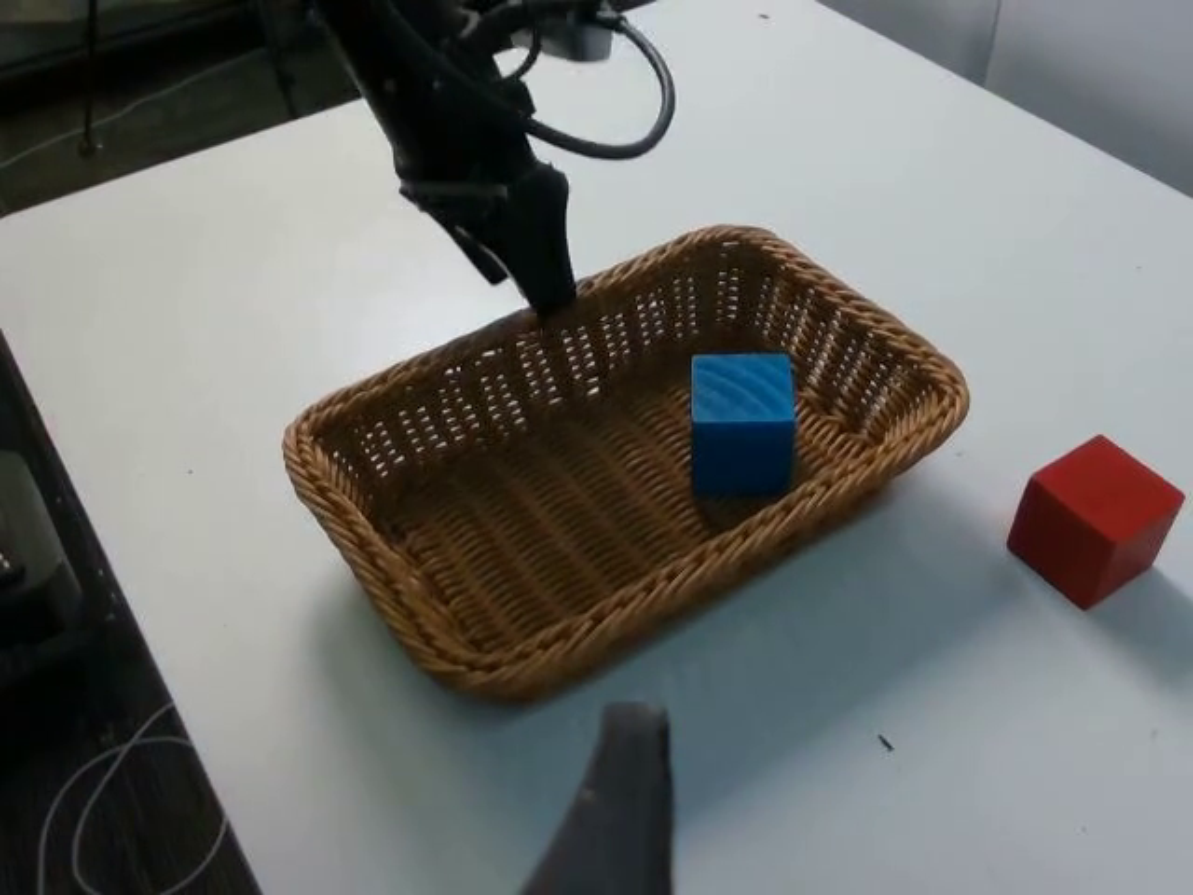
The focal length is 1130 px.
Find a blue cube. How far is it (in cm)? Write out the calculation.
Pixel: (742, 392)
Endpoints: (743, 355), (743, 496)
Size in pixels = 496 - 355 = 141 px
True size: about 7.2 cm
Distance = focal length * true size / size in pixels = 1130 * 7.2 / 141 = 57.7 cm
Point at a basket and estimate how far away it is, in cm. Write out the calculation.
Pixel: (498, 485)
Endpoints: (559, 315), (722, 593)
Size in pixels = sqrt((722 - 559)^2 + (593 - 315)^2) = 322 px
True size: about 17.4 cm
Distance = focal length * true size / size in pixels = 1130 * 17.4 / 322 = 61.1 cm
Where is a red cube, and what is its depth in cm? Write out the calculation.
Pixel: (1095, 517)
Endpoints: (1032, 476), (1150, 565)
Size in pixels = sqrt((1150 - 1032)^2 + (565 - 476)^2) = 148 px
True size: about 7.3 cm
Distance = focal length * true size / size in pixels = 1130 * 7.3 / 148 = 55.7 cm
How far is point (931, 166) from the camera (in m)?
0.811
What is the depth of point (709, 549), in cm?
48.7
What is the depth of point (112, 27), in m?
2.431
